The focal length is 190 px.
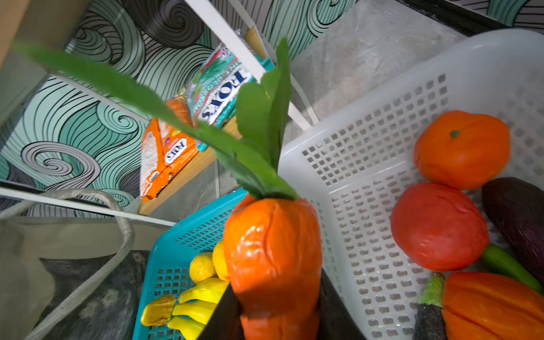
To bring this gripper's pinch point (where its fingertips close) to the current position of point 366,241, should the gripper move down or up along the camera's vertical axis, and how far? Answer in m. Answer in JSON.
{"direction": "down", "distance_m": 0.040}

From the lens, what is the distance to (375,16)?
0.395 meters

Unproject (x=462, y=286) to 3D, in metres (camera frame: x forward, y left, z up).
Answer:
(0.148, -0.142, -0.087)

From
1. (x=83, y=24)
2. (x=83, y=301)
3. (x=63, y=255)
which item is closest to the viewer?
(x=83, y=301)

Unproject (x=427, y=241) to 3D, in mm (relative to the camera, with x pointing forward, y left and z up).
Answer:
(166, -129, -61)

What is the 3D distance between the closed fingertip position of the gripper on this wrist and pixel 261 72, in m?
0.155

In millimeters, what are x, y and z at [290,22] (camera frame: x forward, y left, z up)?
(479, -29, 339)

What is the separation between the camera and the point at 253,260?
62 millimetres

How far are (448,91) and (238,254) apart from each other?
0.247 meters

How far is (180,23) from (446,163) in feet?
1.807

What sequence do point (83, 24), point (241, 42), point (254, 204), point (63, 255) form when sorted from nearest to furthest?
point (254, 204), point (241, 42), point (63, 255), point (83, 24)

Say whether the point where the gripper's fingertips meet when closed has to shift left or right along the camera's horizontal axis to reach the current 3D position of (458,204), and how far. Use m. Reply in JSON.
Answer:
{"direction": "right", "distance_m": 0.155}

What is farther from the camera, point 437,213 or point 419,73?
point 419,73

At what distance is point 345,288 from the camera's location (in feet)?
0.771

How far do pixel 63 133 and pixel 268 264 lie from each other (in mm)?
809

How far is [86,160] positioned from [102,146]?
0.085 metres

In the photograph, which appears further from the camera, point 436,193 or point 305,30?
point 305,30

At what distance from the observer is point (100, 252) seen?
333 millimetres

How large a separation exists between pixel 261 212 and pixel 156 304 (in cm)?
31.5

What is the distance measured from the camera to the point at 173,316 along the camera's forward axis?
0.951 ft

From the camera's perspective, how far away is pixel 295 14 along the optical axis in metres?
0.468

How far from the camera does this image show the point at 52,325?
0.714ft

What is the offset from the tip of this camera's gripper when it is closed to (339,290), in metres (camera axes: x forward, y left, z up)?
(0.135, -0.074, -0.088)

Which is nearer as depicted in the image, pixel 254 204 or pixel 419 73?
pixel 254 204

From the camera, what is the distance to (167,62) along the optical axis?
48.5cm

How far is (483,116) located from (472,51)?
5.6cm

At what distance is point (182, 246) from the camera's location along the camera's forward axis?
0.359m
